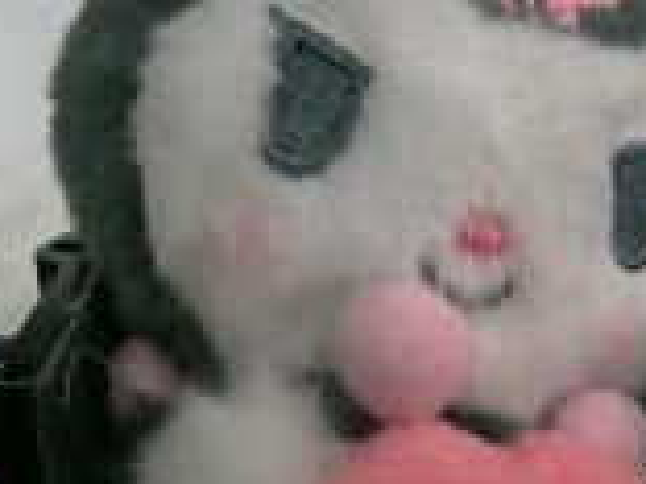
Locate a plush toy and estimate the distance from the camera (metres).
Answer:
[416,229], 0.080 metres

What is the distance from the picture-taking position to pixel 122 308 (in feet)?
0.296

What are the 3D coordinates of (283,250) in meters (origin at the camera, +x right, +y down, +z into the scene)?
(-0.003, 0.001, 0.080)

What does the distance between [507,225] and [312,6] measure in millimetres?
26

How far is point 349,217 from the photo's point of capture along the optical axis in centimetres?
8.0

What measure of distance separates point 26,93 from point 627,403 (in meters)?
0.215

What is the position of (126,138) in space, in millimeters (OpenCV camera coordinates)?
(-19, -10, 86)

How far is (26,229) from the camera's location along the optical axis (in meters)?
0.228

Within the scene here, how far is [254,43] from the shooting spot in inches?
3.26

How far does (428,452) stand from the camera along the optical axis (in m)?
0.074

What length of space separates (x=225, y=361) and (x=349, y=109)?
0.084 ft

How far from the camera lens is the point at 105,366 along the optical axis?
3.57 inches

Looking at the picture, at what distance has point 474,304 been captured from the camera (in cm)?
8.0

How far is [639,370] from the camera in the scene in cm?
9.1
